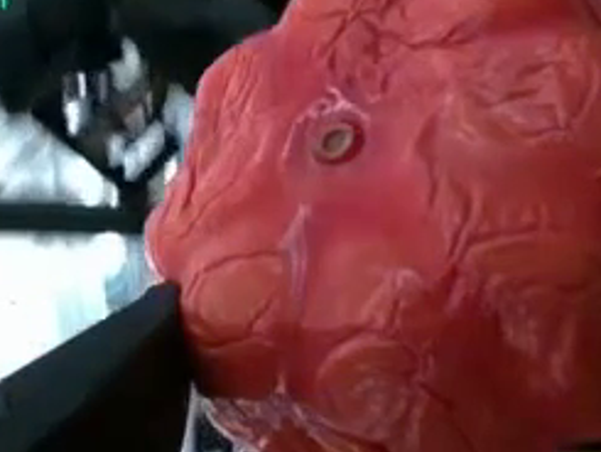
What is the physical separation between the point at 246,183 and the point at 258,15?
16.0 cm

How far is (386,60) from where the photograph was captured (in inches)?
4.03

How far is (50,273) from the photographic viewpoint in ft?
13.406

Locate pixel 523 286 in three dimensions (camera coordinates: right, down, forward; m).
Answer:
(0.025, 0.007, 0.086)

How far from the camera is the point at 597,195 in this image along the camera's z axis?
0.088 m

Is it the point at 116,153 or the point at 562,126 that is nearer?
the point at 562,126

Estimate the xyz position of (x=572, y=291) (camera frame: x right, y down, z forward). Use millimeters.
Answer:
(30, 7, 86)

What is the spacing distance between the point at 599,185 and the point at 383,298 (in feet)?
0.091

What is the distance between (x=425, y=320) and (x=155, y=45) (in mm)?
226

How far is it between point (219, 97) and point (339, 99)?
0.020 metres

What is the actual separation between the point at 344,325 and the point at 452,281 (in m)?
0.013

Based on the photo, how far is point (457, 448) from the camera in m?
0.092

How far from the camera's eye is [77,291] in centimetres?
430.2

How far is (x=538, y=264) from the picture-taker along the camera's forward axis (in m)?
0.086

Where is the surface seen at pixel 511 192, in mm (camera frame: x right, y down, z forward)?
(24, -4, 88)

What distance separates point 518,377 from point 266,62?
0.176ft

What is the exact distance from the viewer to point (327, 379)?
92 millimetres

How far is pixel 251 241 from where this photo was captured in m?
0.099

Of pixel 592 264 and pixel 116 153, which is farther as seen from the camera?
pixel 116 153

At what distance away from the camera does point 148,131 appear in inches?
12.46
